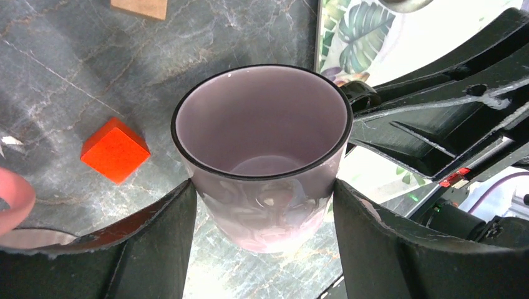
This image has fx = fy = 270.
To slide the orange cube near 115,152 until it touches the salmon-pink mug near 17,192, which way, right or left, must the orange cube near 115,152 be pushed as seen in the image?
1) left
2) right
1)
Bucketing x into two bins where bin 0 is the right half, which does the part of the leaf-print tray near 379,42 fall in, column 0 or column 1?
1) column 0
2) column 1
1)
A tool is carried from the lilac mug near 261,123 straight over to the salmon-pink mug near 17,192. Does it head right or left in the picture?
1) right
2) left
2)
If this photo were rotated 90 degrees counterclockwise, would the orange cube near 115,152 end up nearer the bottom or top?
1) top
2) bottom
2)
